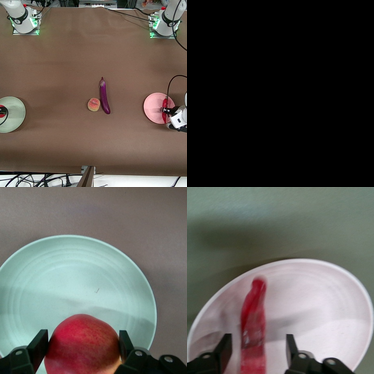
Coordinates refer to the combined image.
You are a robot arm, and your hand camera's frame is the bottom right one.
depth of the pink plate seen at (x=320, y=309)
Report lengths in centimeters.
Maybe 18.3 cm.
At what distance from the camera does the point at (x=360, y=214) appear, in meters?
Roughly 0.166 m from the viewpoint.
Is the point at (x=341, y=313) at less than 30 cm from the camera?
yes
